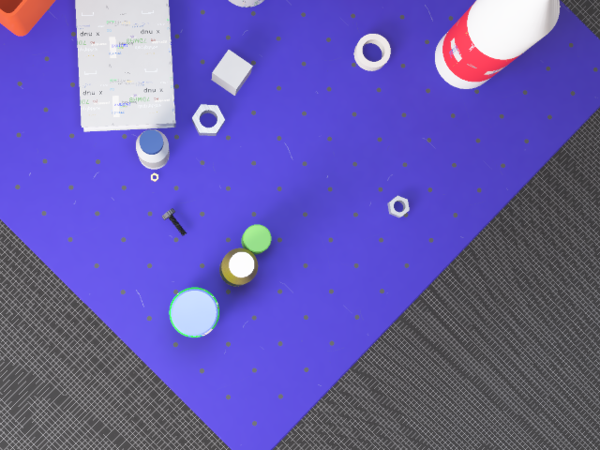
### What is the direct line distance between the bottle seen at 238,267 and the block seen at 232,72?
approximately 0.28 m

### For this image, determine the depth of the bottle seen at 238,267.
approximately 1.12 m

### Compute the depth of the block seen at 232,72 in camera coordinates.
approximately 1.24 m

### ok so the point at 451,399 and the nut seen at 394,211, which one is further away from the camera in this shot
the point at 451,399

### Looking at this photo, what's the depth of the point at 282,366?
approximately 1.25 m

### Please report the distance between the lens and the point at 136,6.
approximately 1.24 m

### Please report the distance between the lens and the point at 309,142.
approximately 1.28 m

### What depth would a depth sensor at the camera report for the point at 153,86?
approximately 1.24 m

